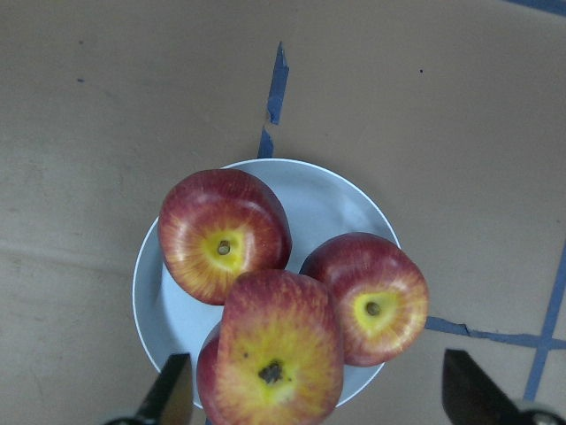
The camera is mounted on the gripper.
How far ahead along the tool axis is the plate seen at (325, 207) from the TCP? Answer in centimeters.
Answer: ~12.7 centimeters
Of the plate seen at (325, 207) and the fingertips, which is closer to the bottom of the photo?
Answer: the fingertips
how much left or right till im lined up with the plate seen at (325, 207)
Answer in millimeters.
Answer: right 14 millimeters
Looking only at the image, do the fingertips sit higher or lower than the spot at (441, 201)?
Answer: lower
